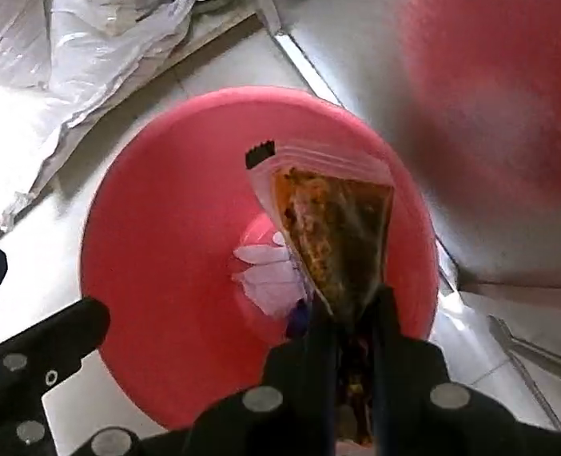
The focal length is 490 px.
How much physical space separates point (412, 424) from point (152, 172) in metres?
0.279

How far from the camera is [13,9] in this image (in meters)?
0.357

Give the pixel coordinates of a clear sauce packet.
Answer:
(340, 223)

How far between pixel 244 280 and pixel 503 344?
0.899 ft

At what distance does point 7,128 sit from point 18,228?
20.5cm

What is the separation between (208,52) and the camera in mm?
550

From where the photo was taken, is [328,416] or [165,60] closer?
[328,416]

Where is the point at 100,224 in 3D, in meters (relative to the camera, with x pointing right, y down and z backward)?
(-0.116, 0.000, -0.297)

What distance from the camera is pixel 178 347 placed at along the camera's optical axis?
355 millimetres

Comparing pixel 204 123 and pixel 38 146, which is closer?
pixel 204 123

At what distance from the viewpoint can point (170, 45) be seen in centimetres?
43.4

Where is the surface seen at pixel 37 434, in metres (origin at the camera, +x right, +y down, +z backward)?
(-0.060, 0.051, -0.099)

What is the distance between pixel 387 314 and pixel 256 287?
15.20 inches

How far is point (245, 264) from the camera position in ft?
1.600

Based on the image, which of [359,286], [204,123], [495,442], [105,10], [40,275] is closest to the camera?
[495,442]

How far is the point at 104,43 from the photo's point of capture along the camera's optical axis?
1.361 feet

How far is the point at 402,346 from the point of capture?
0.090 m

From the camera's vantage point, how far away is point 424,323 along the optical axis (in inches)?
9.77
